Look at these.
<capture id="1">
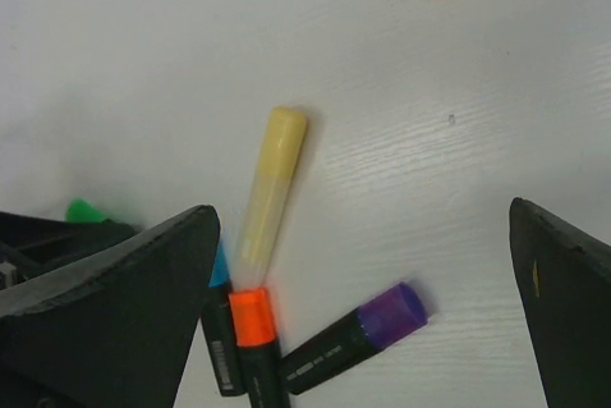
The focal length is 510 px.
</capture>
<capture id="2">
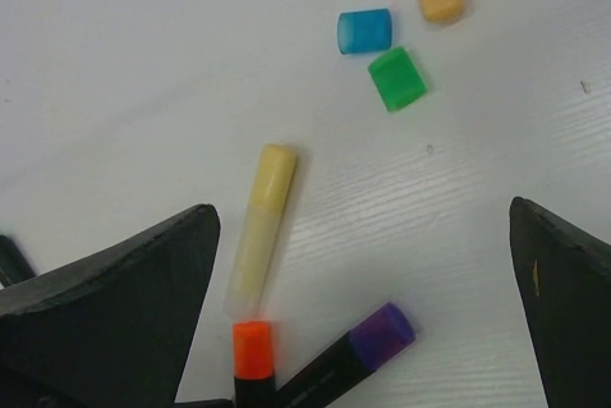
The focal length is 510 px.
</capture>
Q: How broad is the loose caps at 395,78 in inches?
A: About 1.1 inches
